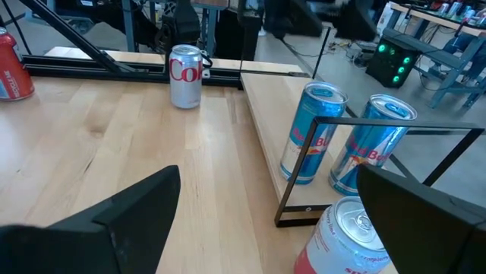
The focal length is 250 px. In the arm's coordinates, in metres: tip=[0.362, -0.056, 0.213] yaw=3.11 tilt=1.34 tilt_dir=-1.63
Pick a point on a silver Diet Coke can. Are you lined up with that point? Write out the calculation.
Silver Diet Coke can: pixel (343, 250)
Going straight down, the gripper lands: below the picture
Offset right in the picture ~ 0.090 m
Offset up in the picture ~ 0.038 m
Picture right, in the arm's axes = (cos(yaw), sin(yaw)) = (cos(3.11), sin(3.11)) = (-1.000, 0.032)
Picture up, in the arm's axes = (-sin(yaw), cos(yaw)) = (-0.032, -1.000)
Move = offset right * picture right + offset up * picture up = 0.090 * (-1.000, 0.032) + 0.038 * (-0.032, -1.000) = (-0.091, -0.035) m
Target = tip + move = (0.362, -0.056) + (-0.091, -0.035) = (0.271, -0.091) m
Distance to move = sqrt((-0.091)**2 + (-0.035)**2) = 0.097 m
Lined up (within 0.02 m)? 0.097 >= 0.02, so no
